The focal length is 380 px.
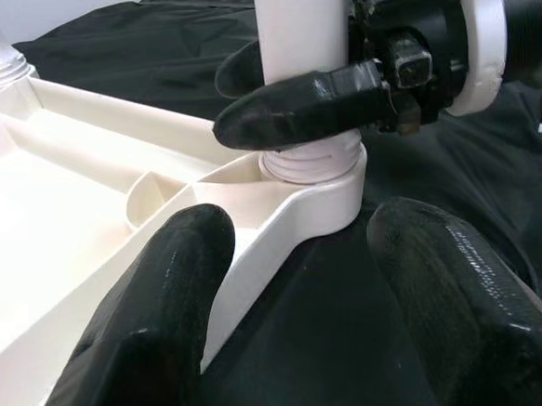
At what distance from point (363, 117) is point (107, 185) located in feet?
0.538

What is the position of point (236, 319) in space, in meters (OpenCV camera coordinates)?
(-0.015, 0.049, 0.159)

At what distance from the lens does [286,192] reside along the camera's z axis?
0.593 ft

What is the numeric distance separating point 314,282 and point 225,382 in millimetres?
58

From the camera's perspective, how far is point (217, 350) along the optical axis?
0.154 metres

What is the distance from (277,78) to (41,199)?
0.168 metres

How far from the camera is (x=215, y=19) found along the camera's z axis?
1.478 feet

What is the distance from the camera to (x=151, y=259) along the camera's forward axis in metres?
0.069

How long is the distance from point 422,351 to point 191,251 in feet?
0.162

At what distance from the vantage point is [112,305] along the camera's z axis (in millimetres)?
62

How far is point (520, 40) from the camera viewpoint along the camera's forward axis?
13.2 centimetres

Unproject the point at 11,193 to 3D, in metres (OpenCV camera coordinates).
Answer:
(-0.165, -0.006, 0.236)

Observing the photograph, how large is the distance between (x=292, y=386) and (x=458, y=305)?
9.7 cm

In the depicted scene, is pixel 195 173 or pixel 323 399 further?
pixel 195 173

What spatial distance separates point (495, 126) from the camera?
23.9cm

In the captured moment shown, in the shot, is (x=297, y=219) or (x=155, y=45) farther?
(x=155, y=45)

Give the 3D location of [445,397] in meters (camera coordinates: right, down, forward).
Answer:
(0.031, 0.034, 0.067)

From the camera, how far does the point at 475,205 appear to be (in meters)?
0.198

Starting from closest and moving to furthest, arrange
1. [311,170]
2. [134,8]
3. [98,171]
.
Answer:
[311,170] < [98,171] < [134,8]

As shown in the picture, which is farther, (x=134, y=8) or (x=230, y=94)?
(x=134, y=8)

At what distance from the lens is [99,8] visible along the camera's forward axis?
0.532m

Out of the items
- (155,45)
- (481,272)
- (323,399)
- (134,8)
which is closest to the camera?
(481,272)

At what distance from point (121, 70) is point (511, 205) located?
0.344 m
